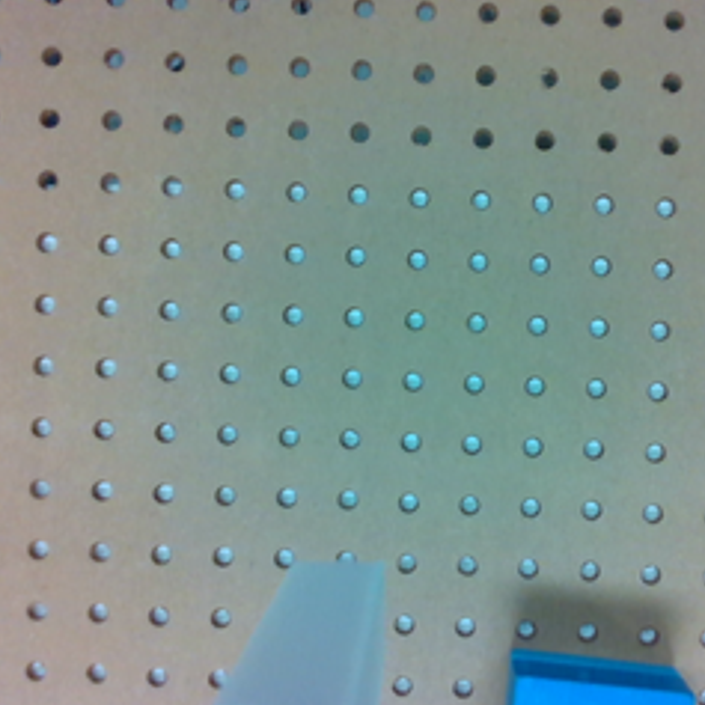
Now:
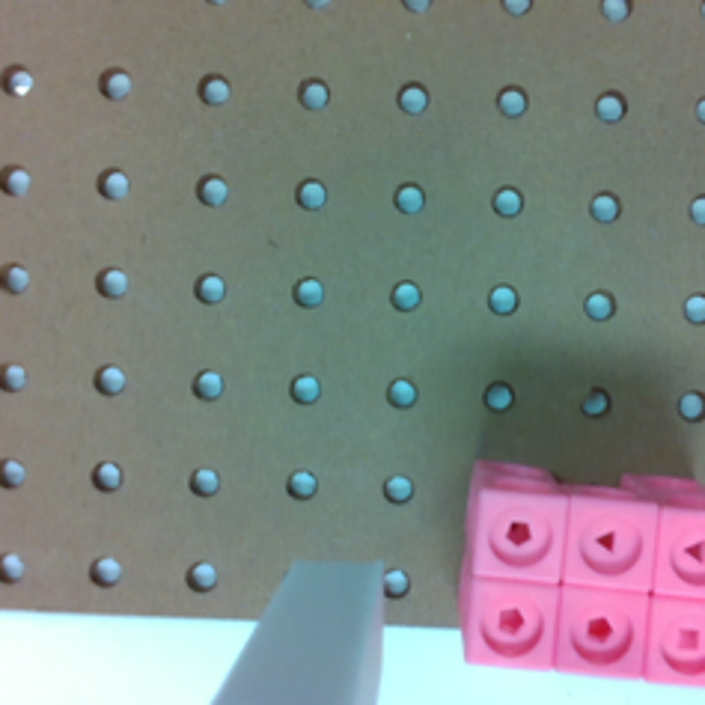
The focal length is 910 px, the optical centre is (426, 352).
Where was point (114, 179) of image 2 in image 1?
out of view
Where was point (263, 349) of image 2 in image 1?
out of view
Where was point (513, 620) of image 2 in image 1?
out of view
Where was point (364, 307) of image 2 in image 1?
out of view
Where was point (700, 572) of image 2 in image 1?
out of view
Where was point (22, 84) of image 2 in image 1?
out of view
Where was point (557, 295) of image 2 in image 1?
out of view
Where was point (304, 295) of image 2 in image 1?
out of view
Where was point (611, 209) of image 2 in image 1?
out of view
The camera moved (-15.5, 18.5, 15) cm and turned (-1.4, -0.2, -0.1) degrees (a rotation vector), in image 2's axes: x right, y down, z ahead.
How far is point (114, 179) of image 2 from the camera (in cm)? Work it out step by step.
Same point in image 1: out of view, so can't triangulate
Estimated depth ~ 23.3 cm
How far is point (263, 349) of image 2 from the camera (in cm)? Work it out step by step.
Same point in image 1: out of view, so can't triangulate
Estimated depth ~ 23.3 cm
